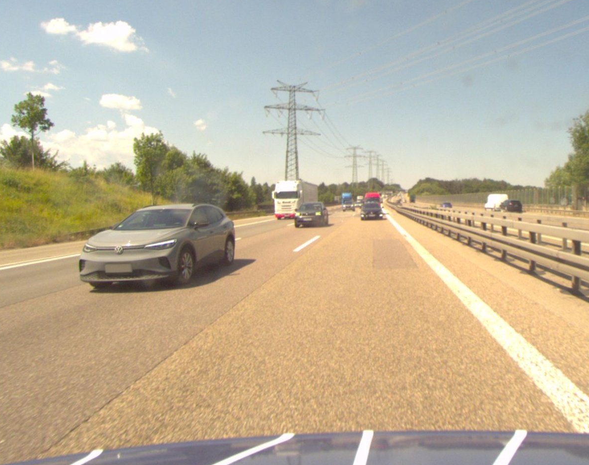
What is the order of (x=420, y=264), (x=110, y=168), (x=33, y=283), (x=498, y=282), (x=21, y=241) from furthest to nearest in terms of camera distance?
(x=110, y=168)
(x=21, y=241)
(x=33, y=283)
(x=420, y=264)
(x=498, y=282)

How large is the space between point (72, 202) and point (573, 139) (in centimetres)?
5445

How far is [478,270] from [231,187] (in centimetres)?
5385

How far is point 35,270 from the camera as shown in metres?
14.2

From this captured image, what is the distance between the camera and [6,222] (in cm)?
2607

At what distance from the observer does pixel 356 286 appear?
8.88 metres

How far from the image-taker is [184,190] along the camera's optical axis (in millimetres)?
56191

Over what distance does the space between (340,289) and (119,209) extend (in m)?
30.7

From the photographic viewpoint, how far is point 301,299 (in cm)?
808

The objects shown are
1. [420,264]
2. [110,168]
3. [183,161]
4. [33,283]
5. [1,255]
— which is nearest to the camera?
[420,264]

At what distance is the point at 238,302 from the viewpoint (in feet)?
26.5

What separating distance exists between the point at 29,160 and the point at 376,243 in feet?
114

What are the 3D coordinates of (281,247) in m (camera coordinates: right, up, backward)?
(-0.30, -0.54, -17.39)

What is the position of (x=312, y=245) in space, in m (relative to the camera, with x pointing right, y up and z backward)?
(0.87, -0.49, -17.44)

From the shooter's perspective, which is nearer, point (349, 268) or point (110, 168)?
point (349, 268)

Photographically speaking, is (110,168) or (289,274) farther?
(110,168)

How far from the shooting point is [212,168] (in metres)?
61.8

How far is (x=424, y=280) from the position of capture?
905 centimetres

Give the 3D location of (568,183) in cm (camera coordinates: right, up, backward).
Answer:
(3922, 679, -5816)

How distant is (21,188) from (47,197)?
1459mm

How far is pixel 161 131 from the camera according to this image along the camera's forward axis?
38322 mm

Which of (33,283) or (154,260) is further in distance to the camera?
(33,283)

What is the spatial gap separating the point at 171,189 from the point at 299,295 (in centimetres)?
4895
